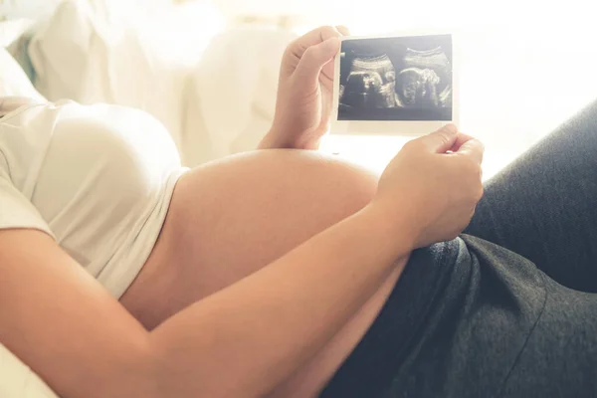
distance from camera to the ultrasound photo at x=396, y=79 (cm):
62.6
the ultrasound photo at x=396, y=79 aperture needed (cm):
9.8
